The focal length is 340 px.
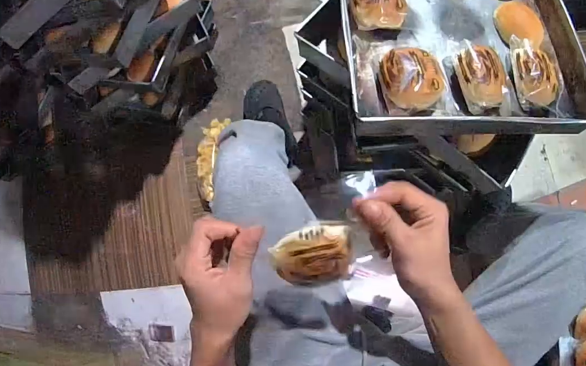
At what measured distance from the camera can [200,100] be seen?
1.06 meters

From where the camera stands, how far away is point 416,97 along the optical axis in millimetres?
429

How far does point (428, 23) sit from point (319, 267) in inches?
16.57

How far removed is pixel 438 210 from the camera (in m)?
0.32

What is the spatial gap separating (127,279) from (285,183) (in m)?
0.80

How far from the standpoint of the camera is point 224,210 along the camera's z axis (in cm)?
46.4

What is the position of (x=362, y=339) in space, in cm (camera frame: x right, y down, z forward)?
(11.0, 24.7, 49.3)

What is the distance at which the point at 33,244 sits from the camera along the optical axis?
1.03m

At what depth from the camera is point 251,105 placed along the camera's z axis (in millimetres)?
988

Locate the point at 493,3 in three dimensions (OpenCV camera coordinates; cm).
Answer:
(37.3, -32.1, 48.3)

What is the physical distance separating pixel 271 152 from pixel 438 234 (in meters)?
0.30

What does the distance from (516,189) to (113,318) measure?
1362mm

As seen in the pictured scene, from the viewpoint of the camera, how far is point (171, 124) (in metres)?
1.02

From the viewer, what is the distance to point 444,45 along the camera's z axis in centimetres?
47.5

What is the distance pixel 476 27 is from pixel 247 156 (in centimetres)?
44.1

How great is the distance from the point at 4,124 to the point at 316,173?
50.15 inches

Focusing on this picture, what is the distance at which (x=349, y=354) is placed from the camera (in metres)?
0.47

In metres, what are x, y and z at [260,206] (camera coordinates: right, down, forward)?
(-0.043, 0.031, 0.452)
